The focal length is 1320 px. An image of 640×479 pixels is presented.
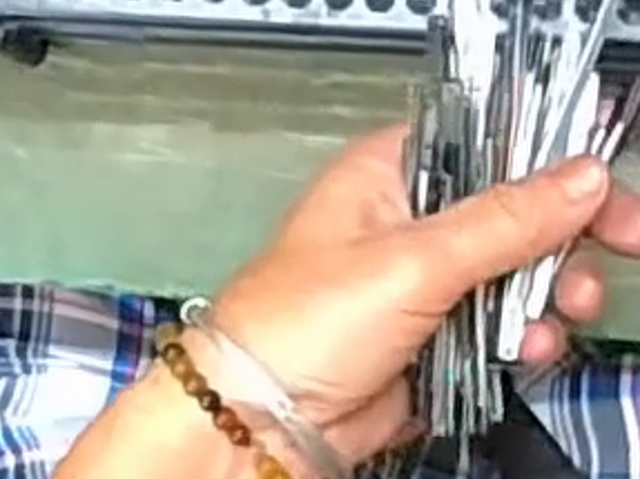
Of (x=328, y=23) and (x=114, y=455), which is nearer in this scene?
(x=114, y=455)

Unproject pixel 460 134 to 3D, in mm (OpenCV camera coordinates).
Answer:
(37, -27, 350)

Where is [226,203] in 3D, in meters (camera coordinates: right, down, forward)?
(-0.032, -0.012, 0.448)

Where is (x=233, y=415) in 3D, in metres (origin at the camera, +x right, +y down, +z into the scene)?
(-0.021, 0.043, 0.319)

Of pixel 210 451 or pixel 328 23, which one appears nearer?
pixel 210 451

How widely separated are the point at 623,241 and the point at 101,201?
187 mm

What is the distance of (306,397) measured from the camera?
12.49 inches

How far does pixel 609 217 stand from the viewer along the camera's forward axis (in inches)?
13.69

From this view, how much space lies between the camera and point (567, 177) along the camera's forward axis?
13.17 inches

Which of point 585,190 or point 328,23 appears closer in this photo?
point 585,190

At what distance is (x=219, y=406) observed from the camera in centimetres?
31.8

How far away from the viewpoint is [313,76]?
43.8 cm

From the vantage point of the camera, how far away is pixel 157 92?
0.45 metres

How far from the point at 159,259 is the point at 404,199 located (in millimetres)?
134

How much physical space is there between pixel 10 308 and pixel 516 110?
0.25 meters

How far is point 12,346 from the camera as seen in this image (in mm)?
517

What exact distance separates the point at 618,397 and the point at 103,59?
0.728 feet

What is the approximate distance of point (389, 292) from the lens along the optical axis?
320mm

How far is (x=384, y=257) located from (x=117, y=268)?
152mm

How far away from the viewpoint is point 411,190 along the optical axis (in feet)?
1.12

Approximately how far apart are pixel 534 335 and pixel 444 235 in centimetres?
3.9
